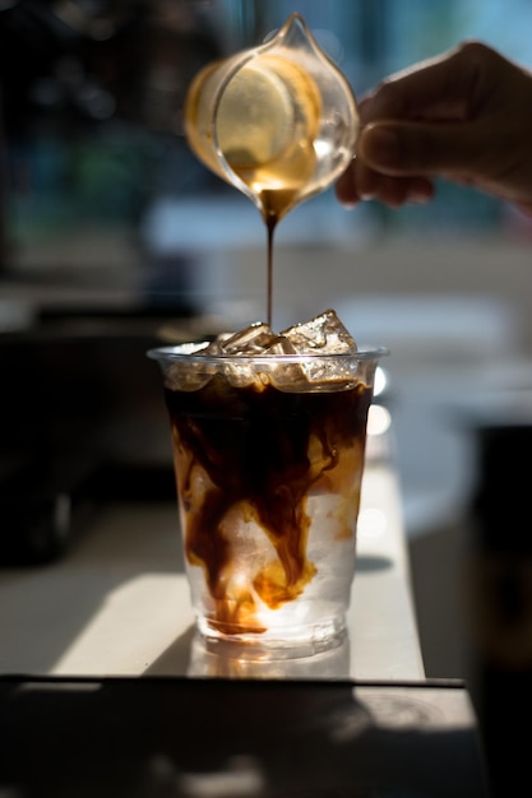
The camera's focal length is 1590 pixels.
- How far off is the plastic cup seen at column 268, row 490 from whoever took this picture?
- ~60.4 cm.
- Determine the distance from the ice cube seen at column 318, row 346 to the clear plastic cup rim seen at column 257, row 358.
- ~4.4 cm.
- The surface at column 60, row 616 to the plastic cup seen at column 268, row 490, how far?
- ~12.5 cm.
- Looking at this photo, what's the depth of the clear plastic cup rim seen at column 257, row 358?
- ~58.6 cm.
